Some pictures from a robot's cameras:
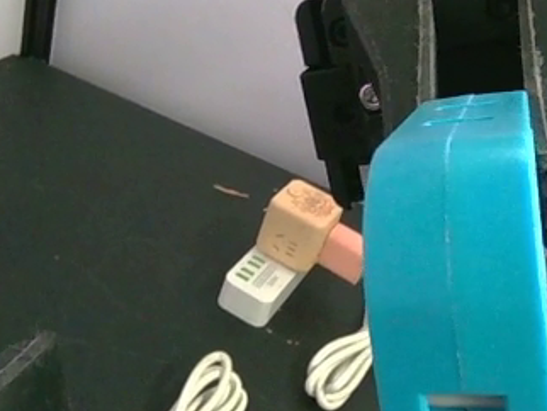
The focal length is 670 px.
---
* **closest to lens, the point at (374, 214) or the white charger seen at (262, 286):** point at (374, 214)
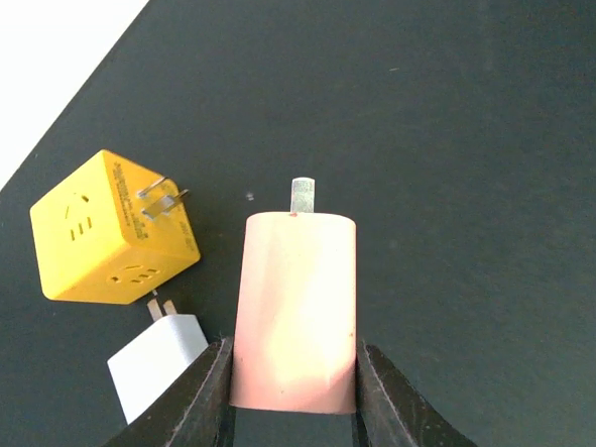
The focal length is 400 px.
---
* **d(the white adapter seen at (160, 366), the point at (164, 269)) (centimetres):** 5.2
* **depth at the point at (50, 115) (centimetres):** 34.0
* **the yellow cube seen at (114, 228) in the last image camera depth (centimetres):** 18.5
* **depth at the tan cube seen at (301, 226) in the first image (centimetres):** 60.0
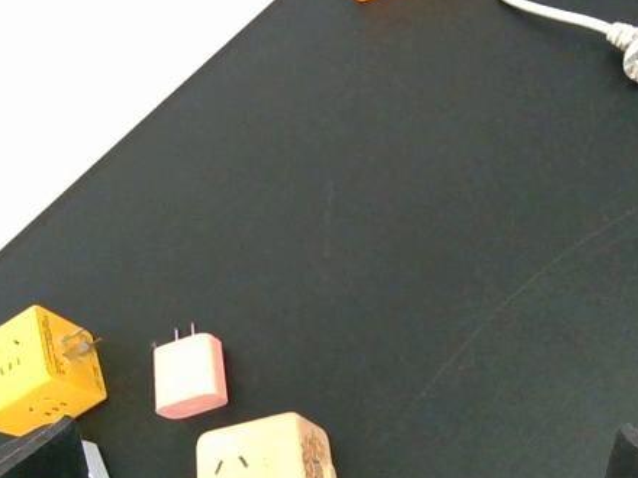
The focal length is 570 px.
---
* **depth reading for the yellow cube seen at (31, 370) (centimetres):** 35.6
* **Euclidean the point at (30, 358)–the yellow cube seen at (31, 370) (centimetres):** 0.8
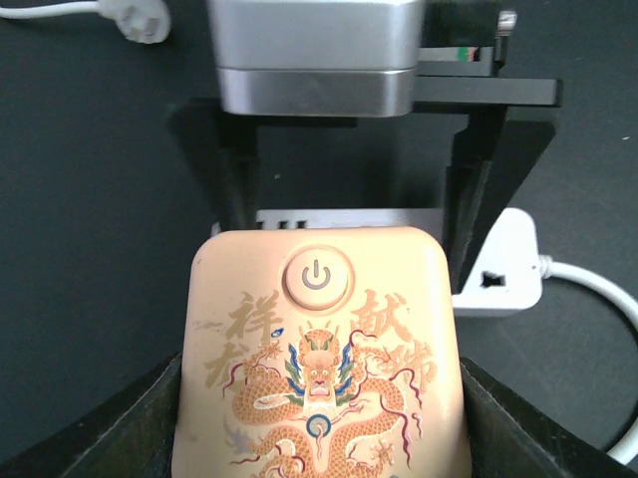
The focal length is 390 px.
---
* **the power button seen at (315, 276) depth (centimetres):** 8.1
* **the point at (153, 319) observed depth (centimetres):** 22.5
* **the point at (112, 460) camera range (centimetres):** 6.2
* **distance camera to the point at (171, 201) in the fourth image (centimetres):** 24.6
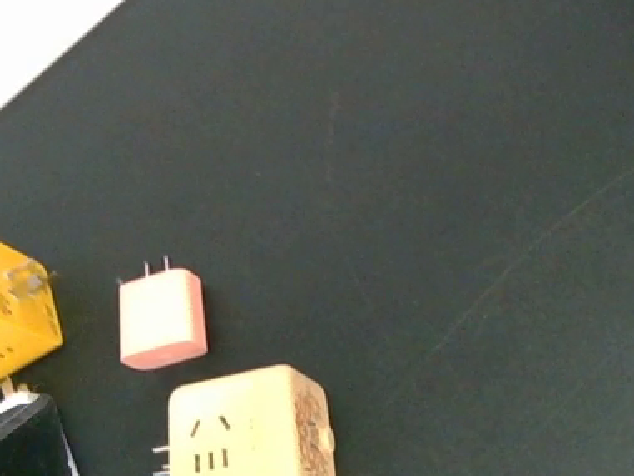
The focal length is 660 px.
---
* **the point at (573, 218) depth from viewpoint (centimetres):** 32.4
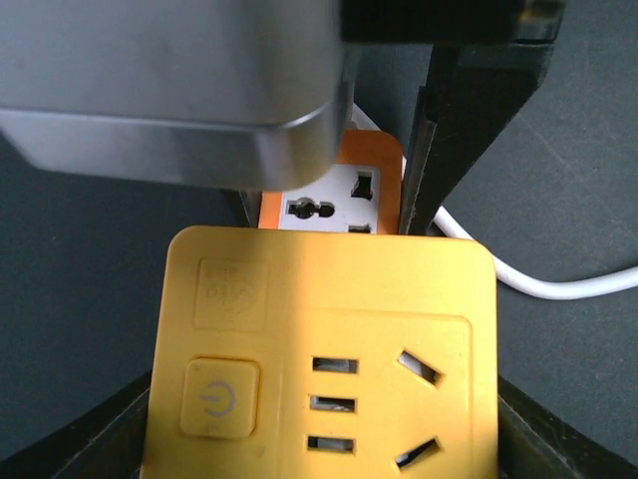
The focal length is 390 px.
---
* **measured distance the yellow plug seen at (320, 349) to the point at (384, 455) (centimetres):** 2.1
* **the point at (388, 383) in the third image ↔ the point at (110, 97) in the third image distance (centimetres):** 36.5
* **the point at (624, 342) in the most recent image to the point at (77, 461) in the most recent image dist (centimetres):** 18.9
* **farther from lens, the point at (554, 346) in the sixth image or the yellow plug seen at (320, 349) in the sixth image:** point at (554, 346) in the sixth image
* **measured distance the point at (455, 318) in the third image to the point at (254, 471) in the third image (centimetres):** 14.8
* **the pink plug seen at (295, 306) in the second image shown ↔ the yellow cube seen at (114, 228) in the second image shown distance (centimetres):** 13.5
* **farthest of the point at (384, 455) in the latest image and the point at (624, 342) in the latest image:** point at (624, 342) in the latest image
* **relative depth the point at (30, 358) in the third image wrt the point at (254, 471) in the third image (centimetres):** 8.2
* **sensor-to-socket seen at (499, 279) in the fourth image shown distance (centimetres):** 18.2
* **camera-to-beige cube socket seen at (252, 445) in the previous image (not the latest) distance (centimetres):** 27.2
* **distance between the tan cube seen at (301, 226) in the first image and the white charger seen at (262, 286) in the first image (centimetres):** 6.3
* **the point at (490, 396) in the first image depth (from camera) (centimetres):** 6.6
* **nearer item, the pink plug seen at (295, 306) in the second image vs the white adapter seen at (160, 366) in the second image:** pink plug
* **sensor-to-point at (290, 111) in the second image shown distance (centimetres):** 23.1
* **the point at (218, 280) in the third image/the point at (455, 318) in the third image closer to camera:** point at (455, 318) in the third image
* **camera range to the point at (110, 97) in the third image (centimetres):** 52.5
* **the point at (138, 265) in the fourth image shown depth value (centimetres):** 23.6
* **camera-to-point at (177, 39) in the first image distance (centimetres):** 84.5
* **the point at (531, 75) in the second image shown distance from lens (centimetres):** 18.1
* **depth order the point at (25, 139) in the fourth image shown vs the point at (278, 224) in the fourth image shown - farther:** point at (25, 139) in the fourth image shown
